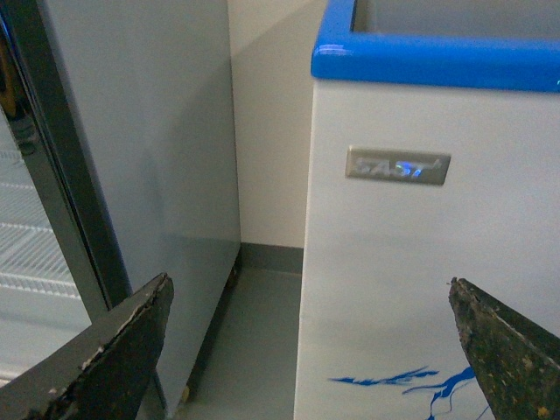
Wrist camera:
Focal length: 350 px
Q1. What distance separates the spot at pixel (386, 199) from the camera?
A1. 25.7 centimeters

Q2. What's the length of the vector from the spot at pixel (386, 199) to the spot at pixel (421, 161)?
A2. 3.7 centimeters

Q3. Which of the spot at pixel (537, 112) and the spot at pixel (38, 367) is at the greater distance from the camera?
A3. the spot at pixel (537, 112)

